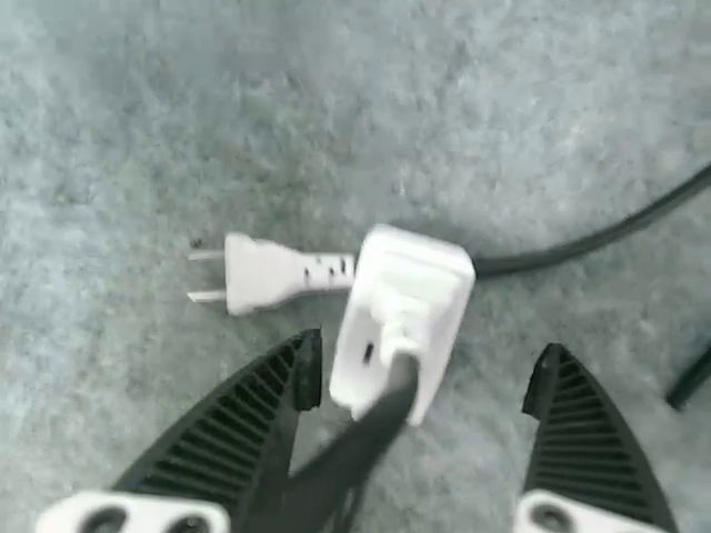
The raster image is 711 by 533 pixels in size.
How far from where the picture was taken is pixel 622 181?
139 mm

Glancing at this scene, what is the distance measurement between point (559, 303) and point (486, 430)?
42 millimetres

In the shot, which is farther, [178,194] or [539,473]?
[178,194]

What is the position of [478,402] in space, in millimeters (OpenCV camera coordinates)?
(32, 39, 146)

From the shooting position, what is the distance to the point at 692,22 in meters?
0.135

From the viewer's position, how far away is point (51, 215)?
16.6 centimetres

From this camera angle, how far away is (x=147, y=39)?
0.525 feet

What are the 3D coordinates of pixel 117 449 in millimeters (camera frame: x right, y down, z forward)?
(-81, 59, 164)

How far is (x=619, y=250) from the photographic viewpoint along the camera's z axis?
140mm

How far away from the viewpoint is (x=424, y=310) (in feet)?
0.397

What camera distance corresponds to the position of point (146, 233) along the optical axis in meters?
0.161

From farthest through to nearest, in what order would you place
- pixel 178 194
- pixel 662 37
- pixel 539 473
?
1. pixel 178 194
2. pixel 662 37
3. pixel 539 473

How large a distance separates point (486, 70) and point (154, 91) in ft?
0.336

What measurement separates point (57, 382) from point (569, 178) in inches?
6.84

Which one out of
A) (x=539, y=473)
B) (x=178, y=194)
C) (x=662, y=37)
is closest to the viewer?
(x=539, y=473)

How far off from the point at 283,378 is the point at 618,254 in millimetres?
97

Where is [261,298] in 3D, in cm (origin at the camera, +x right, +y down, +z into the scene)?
(-3.1, 0.9, 14.7)

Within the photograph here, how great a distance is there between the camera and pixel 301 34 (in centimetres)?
15.2

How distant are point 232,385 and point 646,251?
114 mm

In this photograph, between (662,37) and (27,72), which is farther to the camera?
(27,72)

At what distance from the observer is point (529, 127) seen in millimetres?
142
